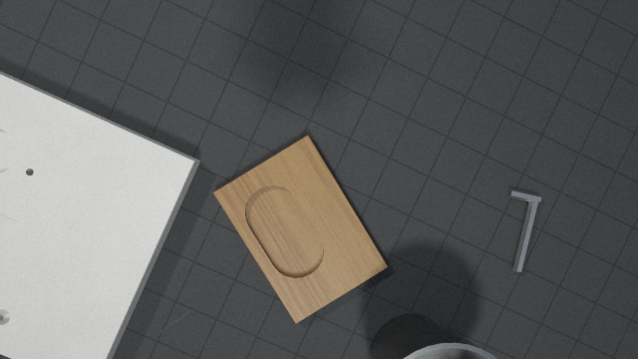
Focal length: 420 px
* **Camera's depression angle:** 86 degrees
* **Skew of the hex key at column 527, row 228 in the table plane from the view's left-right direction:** 78 degrees
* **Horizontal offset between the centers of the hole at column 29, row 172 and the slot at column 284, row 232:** 17 cm
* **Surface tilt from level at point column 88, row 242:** 0 degrees
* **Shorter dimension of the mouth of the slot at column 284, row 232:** 4 cm
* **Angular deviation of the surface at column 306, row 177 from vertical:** 90 degrees
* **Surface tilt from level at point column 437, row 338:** 81 degrees
